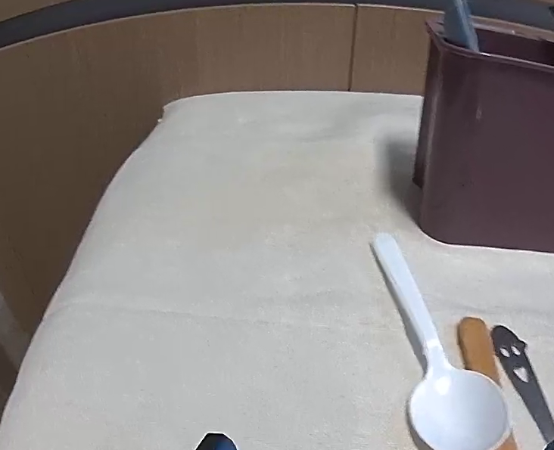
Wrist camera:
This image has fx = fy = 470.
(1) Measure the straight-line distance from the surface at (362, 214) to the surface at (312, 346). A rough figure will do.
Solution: approximately 10 centimeters
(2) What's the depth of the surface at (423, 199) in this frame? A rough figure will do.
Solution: approximately 24 centimeters
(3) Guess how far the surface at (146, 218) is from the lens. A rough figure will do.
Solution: approximately 27 centimeters
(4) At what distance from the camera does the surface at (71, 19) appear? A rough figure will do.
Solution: approximately 41 centimeters
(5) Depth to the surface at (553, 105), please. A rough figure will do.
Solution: approximately 18 centimeters
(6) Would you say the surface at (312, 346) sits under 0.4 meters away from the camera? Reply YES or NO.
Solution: YES
